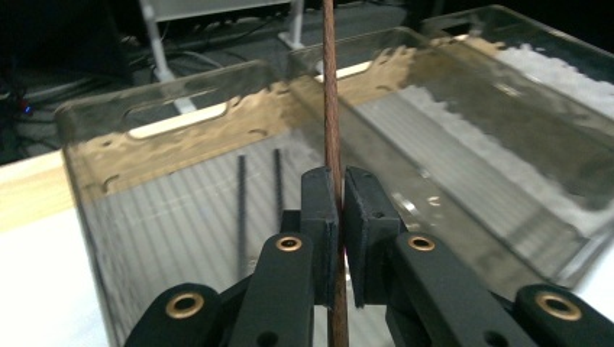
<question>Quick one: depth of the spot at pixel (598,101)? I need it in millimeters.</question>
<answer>around 377 mm</answer>
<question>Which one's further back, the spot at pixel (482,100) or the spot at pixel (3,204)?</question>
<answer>the spot at pixel (482,100)</answer>
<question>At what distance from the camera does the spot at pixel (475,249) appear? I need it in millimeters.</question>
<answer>around 185 mm</answer>
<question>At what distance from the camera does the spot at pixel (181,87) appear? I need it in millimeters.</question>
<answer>around 241 mm</answer>
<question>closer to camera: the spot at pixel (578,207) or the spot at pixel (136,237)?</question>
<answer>the spot at pixel (136,237)</answer>
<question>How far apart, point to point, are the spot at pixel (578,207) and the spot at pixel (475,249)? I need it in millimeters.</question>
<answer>around 162 mm</answer>
